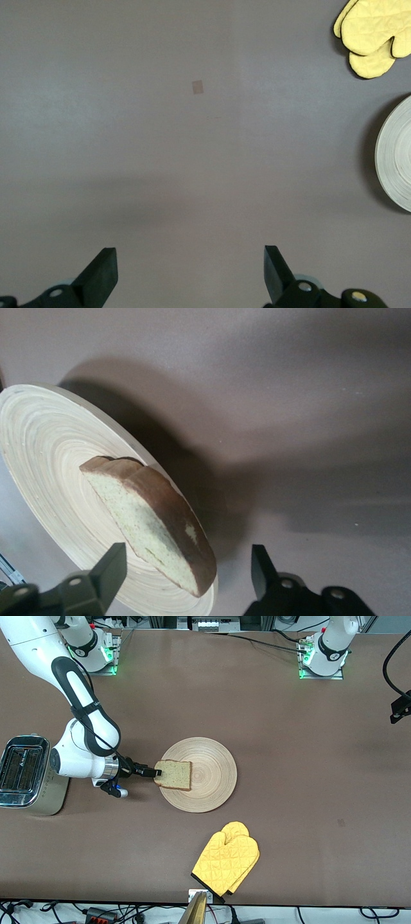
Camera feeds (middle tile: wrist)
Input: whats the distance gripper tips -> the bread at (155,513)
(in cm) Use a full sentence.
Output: Measured from the fingertips, the bread at (155,513) is 4.1cm away.
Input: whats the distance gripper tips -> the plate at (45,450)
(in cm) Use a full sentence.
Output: Measured from the fingertips, the plate at (45,450) is 22.6cm away.
